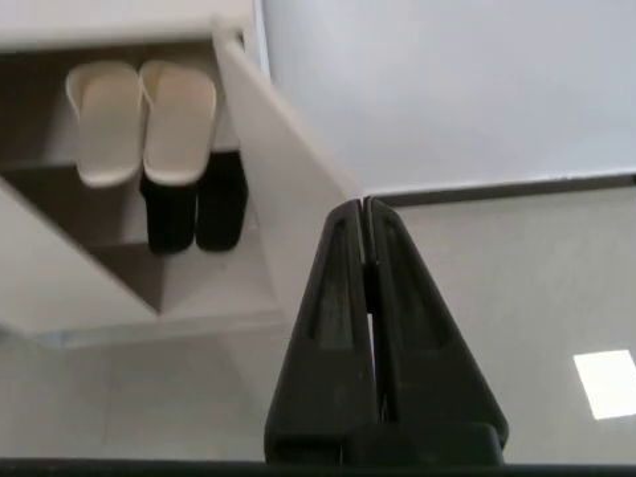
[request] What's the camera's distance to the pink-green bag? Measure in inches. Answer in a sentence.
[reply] I can't tell, because I don't see any pink-green bag.
[request] If you stretched a string from pixel (81,125) straight to the white slippers seen at (142,119), how long would it be? Measure in inches. Tell me briefly.
[reply] Approximately 2.9 inches.
[request] Check if pixel (31,94) is closer to camera than pixel (208,289). Write 1 for yes and 0 for no.
[reply] 1
[request] Depth estimate for pixel (114,314), please. Measure in inches. Tell me briefly.
[reply] The camera is 37.1 inches from pixel (114,314).
